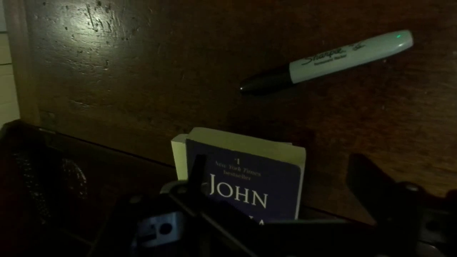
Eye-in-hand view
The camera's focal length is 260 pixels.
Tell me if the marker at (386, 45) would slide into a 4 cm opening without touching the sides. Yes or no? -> yes
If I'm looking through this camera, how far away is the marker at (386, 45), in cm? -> About 18.6 cm from the camera.
